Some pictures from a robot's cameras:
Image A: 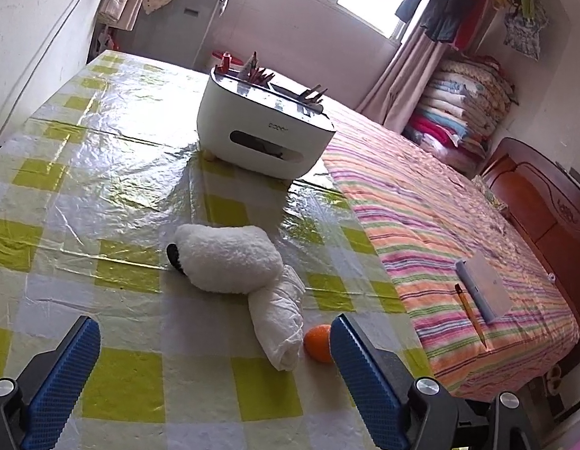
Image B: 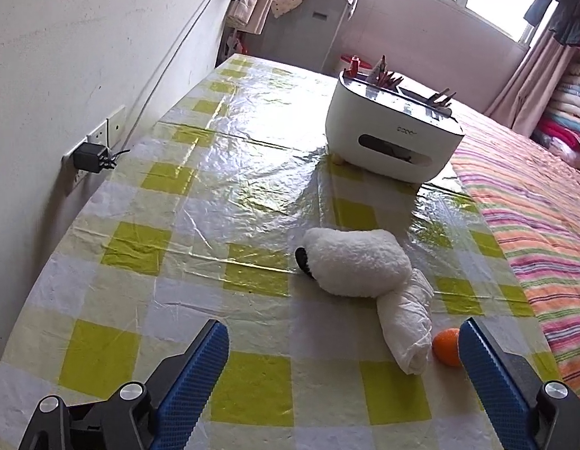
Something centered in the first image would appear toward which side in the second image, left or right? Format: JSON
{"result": "right"}
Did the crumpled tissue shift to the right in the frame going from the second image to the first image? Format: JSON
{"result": "no"}
